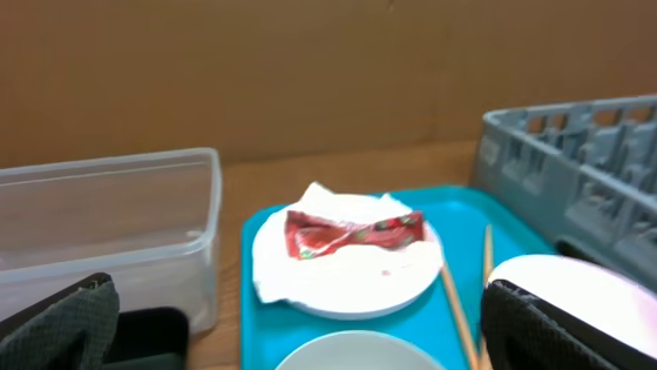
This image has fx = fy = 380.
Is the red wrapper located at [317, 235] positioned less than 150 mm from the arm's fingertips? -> no
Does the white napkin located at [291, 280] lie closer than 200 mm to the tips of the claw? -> no
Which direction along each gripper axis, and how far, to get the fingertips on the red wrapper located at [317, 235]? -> right by 15 mm, down by 159 mm, forward by 233 mm
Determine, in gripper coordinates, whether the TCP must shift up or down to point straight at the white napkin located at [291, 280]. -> down
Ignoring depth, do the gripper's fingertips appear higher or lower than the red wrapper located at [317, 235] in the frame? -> lower
